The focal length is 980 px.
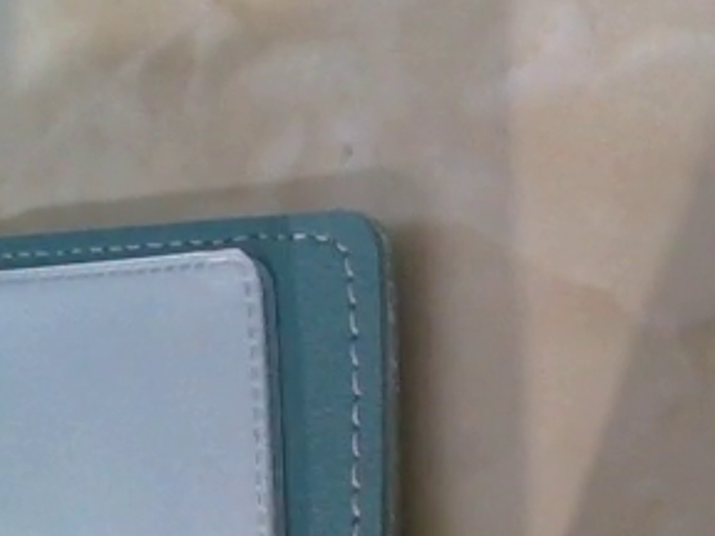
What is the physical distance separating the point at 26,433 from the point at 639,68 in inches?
3.13

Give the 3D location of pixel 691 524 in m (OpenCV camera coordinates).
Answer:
(0.030, 0.023, 0.083)

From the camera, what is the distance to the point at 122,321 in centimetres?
11.0

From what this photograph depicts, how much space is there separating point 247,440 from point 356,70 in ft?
0.130

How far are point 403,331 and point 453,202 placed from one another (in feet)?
0.046

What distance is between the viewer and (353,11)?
0.345 feet

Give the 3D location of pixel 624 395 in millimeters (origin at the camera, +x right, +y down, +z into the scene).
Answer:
(24, 12, 87)

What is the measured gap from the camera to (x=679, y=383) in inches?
3.31

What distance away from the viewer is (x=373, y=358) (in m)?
0.094

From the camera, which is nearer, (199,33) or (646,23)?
(646,23)

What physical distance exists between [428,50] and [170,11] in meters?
0.035

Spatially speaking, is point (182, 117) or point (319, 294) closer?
point (319, 294)

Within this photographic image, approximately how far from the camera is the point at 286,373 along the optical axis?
3.88 inches

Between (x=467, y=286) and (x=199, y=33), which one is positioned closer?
(x=467, y=286)

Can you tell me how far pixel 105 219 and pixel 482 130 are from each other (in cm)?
5.1

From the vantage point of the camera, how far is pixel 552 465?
0.297 ft

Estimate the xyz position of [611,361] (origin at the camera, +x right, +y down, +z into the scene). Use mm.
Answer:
(23, 9, 88)

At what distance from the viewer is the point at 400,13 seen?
10.2 centimetres

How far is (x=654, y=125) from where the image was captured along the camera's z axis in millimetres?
87

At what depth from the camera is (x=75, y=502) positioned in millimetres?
113
